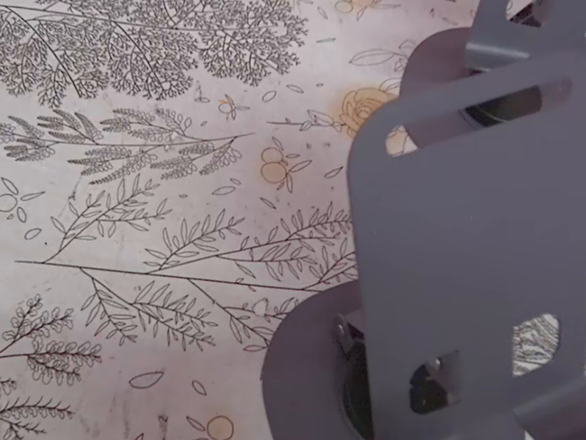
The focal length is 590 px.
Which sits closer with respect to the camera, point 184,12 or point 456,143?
point 456,143

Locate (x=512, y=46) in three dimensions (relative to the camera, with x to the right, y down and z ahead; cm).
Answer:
(7.5, -5.6, 21.6)

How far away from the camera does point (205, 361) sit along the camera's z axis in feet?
0.658

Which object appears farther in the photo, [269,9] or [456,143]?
[269,9]

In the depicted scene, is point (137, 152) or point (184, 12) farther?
point (184, 12)

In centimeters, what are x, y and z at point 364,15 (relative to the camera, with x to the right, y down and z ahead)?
(3.2, -9.1, 29.1)

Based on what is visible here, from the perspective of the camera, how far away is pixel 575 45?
0.214 meters

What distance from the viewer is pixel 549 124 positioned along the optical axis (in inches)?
5.01

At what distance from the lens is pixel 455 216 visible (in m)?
0.125

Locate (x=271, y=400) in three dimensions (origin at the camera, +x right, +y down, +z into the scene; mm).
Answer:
(-8, 57, 196)

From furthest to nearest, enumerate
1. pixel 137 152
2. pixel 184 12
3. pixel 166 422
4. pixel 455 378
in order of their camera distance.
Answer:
pixel 184 12, pixel 137 152, pixel 166 422, pixel 455 378

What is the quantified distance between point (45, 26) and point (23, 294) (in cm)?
12.8

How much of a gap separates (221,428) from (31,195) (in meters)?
0.113

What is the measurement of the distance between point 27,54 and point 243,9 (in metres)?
0.102

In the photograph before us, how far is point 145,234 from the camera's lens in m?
0.221

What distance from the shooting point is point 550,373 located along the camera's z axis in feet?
0.495

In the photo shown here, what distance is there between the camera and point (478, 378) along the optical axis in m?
0.142

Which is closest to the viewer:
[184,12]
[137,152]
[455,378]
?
[455,378]

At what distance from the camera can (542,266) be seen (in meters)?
0.139

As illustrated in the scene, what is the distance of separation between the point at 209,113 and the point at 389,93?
0.080 m

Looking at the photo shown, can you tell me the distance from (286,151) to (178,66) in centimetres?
6.4

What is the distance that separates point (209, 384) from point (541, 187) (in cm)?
11.9

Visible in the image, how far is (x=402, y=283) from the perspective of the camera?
12.5 centimetres
